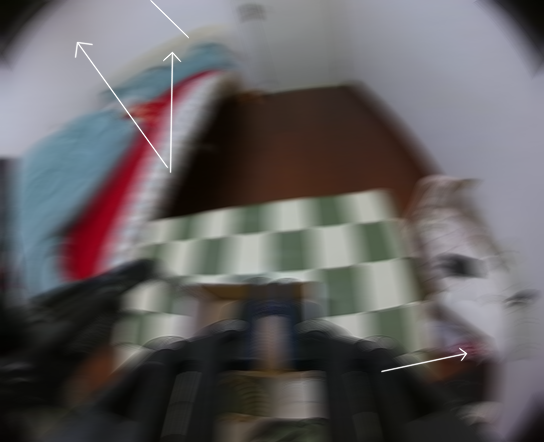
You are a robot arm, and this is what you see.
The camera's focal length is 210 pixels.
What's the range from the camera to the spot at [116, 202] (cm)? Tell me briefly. About 49.9 cm.
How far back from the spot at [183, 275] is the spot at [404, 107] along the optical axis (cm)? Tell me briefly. 56.1 cm more distance.
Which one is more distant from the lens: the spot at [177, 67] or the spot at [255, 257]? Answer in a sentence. That's the spot at [177, 67].
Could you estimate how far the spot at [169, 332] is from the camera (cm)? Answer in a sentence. The camera is 31.4 cm from the spot at [169, 332].
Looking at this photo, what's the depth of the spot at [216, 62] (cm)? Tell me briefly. Depth: 124.2 cm.
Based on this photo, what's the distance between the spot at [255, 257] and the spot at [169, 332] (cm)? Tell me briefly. Straight line: 21.2 cm.
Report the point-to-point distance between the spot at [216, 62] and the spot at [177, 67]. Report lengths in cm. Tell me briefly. Looks like 38.0 cm.
